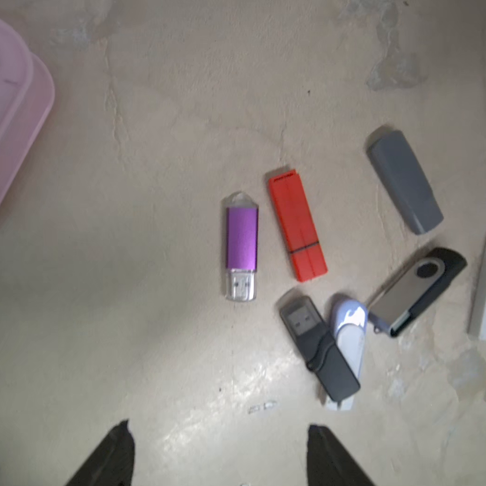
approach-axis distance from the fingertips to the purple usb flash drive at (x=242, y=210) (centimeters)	10
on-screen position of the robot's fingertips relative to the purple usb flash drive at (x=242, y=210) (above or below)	below
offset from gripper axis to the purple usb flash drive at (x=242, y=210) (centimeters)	right by 1 / up by 4
